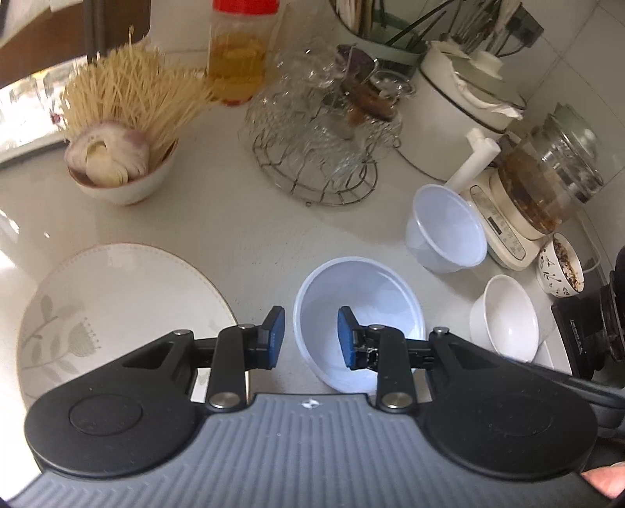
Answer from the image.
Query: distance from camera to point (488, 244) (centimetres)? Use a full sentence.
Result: Point (488, 244) lies at roughly 37.3 centimeters from the camera.
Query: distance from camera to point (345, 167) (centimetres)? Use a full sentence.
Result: Point (345, 167) lies at roughly 28.4 centimeters from the camera.
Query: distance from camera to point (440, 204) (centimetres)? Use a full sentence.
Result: Point (440, 204) lies at roughly 35.7 centimeters from the camera.
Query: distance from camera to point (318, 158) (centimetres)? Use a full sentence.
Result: Point (318, 158) lies at roughly 27.4 centimeters from the camera.
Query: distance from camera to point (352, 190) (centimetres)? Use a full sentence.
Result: Point (352, 190) lies at roughly 36.0 centimeters from the camera.
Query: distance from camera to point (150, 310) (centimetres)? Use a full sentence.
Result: Point (150, 310) lies at roughly 21.0 centimeters from the camera.
